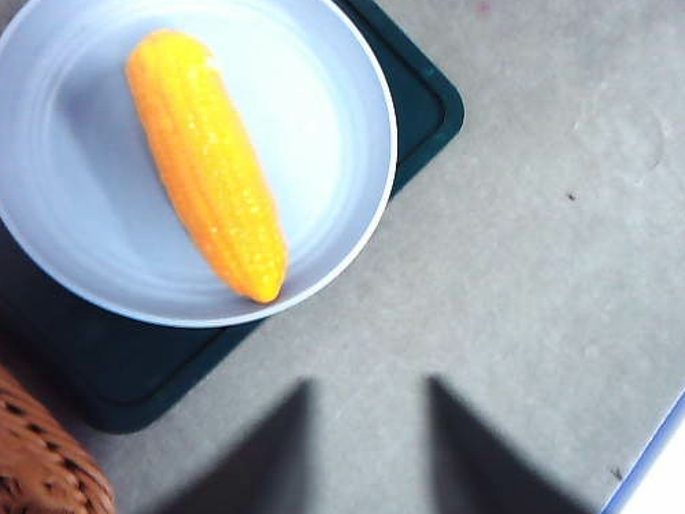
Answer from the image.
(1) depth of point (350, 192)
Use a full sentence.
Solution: Measured from the camera, point (350, 192) is 0.341 metres away.
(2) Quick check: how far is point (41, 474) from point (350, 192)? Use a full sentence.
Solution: A straight line from point (41, 474) to point (350, 192) would be 0.193 metres long.
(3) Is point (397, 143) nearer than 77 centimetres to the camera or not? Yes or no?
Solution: yes
